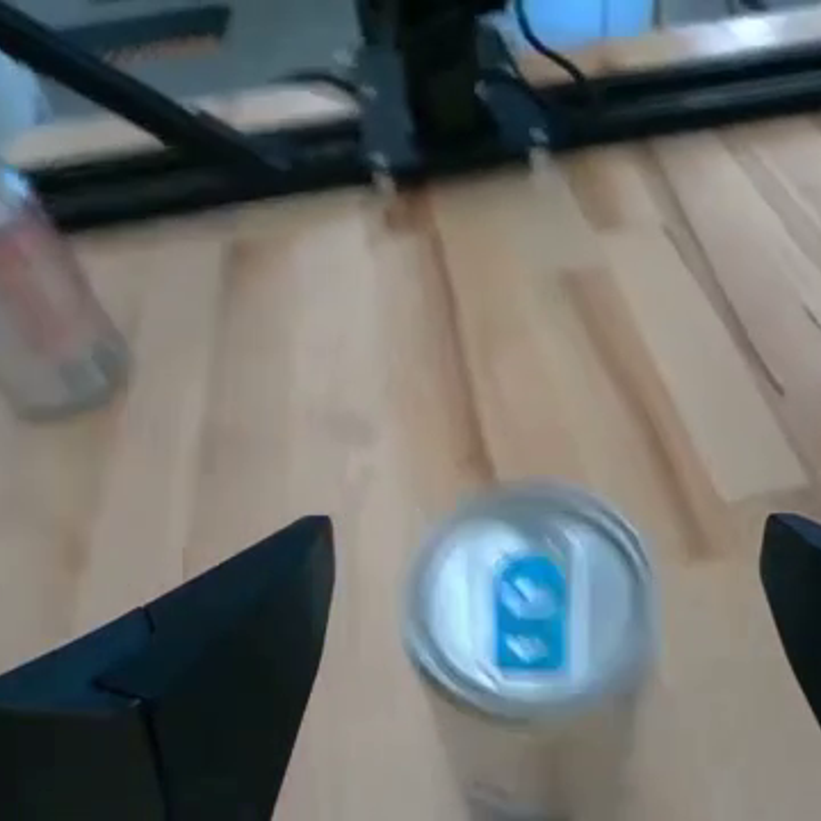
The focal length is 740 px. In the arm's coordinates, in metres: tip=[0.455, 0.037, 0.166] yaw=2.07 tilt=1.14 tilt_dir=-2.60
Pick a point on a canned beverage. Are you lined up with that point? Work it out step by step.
Canned beverage: at (530, 614)
Where the gripper would land if lowered vertically: (563, 670)
Offset right in the picture ≈ -0.005 m
Offset up in the picture ≈ 0.011 m
Picture right, in the arm's axes = (cos(yaw), sin(yaw)) = (cos(2.07), sin(2.07)) = (-0.479, 0.878)
Picture up, in the arm's axes = (-sin(yaw), cos(yaw)) = (-0.878, -0.479)
Move = offset right × picture right + offset up × picture up = -0.005 × (-0.479, 0.878) + 0.011 × (-0.878, -0.479) = (-0.007, -0.010) m
Target = tip + move = (0.455, 0.037) + (-0.007, -0.010) = (0.448, 0.027) m
Distance to move = √((-0.007)² + (-0.010)²) = 0.012 m
Lined up (within 0.02 m)? 0.012 < 0.02, so yes
